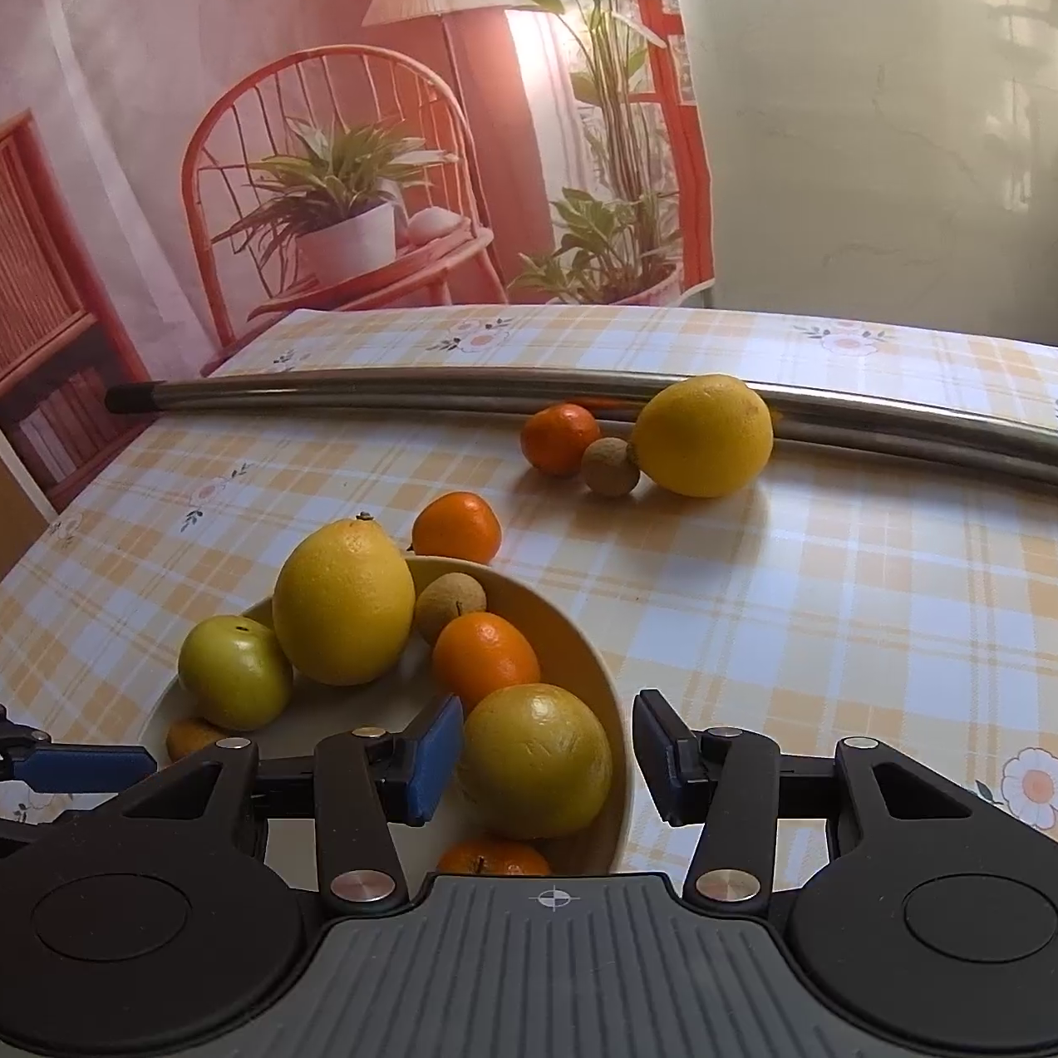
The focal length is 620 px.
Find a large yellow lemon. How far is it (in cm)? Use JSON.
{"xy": [701, 436], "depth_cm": 25.2}
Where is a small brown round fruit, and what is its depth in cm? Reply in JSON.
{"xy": [452, 594], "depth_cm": 22.8}
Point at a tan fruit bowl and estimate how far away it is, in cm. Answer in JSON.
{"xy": [318, 711], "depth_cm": 23.5}
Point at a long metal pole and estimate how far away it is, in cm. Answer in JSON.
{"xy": [831, 418], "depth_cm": 27.5}
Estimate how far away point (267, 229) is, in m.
0.653
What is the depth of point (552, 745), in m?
0.162
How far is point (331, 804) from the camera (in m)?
0.073
